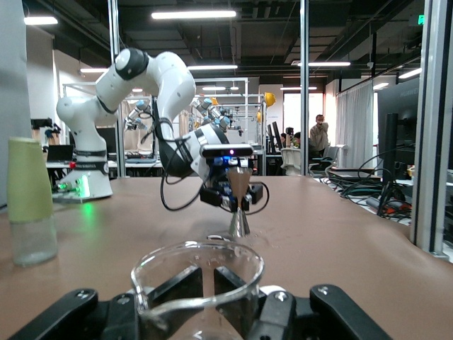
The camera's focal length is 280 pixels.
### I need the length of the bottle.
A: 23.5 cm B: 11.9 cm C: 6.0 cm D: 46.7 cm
A

